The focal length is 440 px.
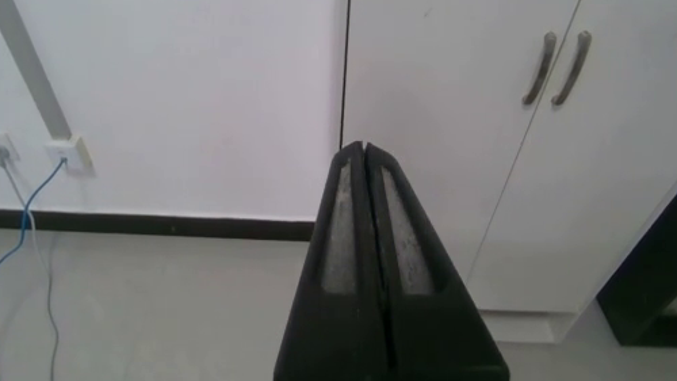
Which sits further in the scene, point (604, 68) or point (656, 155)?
point (656, 155)

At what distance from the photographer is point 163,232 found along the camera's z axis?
1172 millimetres

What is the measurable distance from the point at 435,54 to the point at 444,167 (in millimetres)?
183

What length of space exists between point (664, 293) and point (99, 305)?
1.206m

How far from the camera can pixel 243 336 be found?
3.298ft

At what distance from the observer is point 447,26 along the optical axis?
0.486 meters

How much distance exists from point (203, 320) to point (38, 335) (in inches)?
14.46

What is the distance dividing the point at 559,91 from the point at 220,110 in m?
0.636

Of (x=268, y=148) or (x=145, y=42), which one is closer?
(x=145, y=42)

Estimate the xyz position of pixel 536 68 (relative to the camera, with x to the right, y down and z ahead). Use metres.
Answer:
(0.236, -0.145, 0.529)

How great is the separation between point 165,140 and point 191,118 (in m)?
0.092

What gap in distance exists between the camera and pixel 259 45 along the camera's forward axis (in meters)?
0.809

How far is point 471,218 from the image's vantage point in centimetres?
72.5

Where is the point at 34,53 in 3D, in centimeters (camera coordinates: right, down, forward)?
(-57.7, -25.9, 81.6)

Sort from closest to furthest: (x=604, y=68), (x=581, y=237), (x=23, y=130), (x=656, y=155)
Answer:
(x=604, y=68), (x=656, y=155), (x=581, y=237), (x=23, y=130)

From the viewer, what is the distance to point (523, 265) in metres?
0.811

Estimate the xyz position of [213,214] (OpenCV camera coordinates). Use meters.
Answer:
(-0.323, 0.062, 1.139)

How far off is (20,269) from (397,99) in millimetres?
1077

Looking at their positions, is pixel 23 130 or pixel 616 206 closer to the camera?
pixel 616 206

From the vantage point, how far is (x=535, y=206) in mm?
701

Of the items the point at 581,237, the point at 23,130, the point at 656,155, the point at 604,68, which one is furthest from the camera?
the point at 23,130

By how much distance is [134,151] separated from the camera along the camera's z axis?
3.241ft

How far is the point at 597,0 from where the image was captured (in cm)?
47.3
